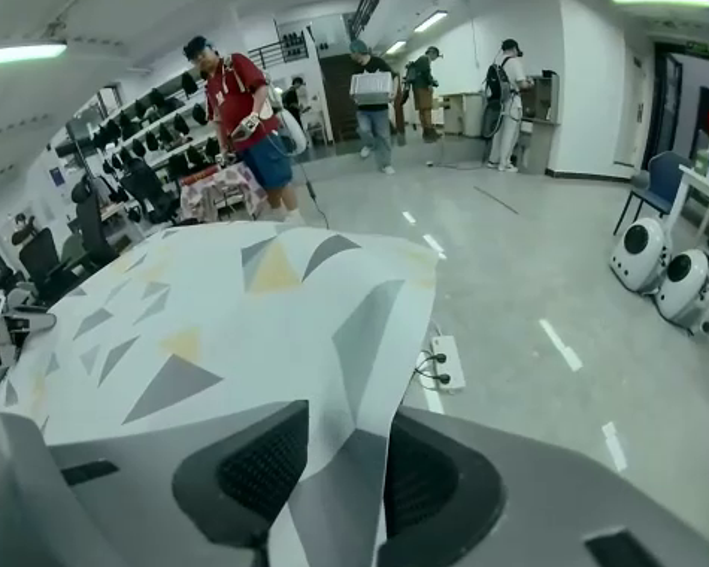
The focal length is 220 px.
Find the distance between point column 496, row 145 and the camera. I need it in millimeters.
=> ~2590 millimeters
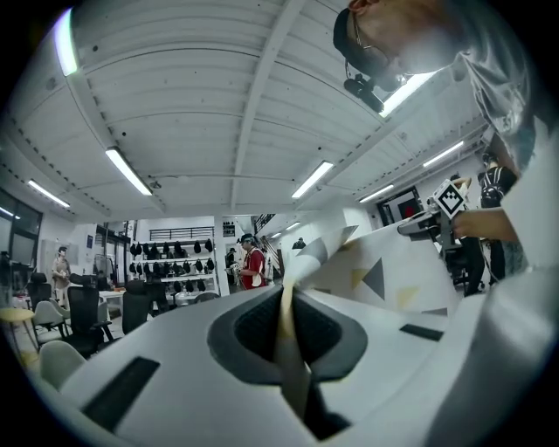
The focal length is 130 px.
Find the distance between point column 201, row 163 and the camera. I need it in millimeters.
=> ~1895 millimeters
